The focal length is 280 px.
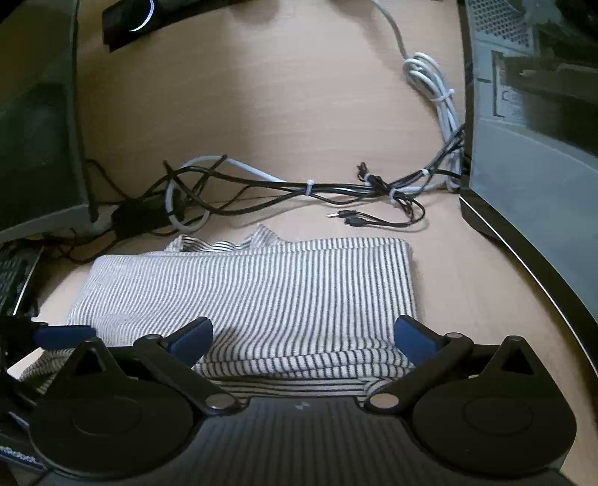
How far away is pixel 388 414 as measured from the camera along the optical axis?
5.3cm

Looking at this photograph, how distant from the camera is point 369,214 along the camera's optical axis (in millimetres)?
320

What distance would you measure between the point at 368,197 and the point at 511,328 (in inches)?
9.30

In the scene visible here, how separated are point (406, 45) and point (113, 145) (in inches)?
17.67

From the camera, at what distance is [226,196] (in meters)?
0.386

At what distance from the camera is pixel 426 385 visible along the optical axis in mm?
61

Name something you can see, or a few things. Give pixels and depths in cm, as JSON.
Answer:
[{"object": "desk", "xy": [261, 94], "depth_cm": 32.2}, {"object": "striped shirt", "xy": [261, 295], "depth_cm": 15.5}]

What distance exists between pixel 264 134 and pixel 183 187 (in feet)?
0.431

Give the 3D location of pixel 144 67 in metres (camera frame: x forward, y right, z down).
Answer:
(0.298, -0.222, -0.263)

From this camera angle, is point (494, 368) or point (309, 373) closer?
point (494, 368)

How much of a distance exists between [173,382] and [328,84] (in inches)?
13.94

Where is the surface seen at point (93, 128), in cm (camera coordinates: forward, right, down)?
(34.3, -33.8, -20.1)

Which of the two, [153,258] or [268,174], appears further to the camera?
[268,174]

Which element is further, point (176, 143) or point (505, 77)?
point (176, 143)

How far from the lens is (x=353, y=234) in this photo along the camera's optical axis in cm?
29.0

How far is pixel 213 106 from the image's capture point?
33.1 centimetres

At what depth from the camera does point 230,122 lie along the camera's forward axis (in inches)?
13.48

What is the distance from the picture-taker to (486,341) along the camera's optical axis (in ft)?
0.512
